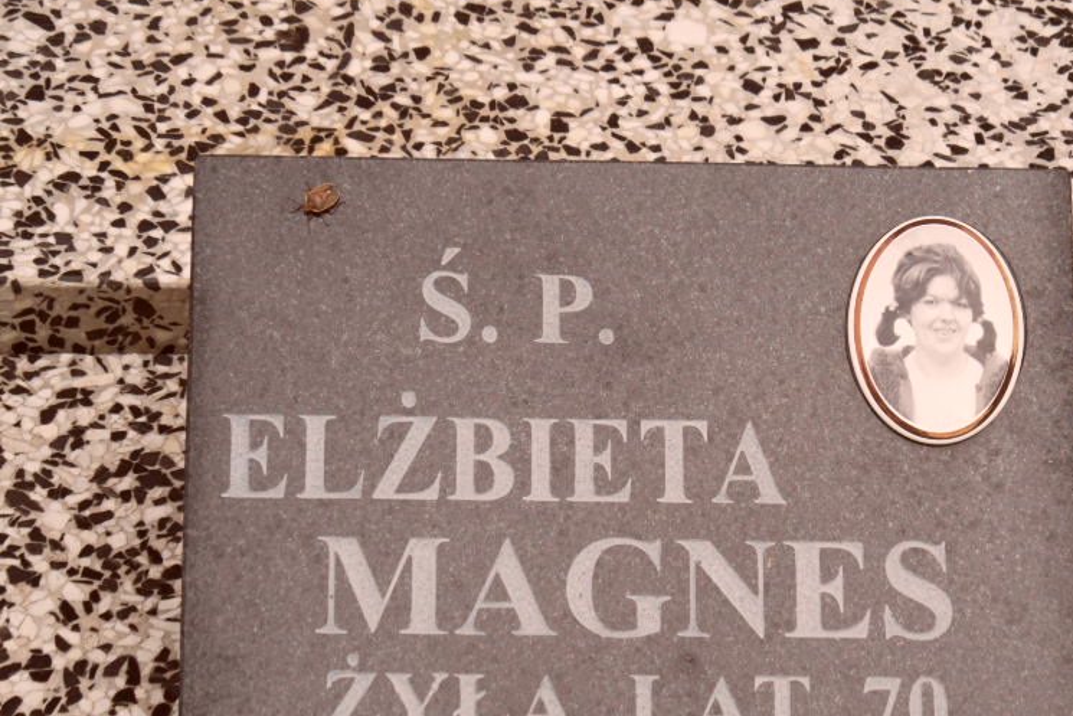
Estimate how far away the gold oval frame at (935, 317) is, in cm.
168.5
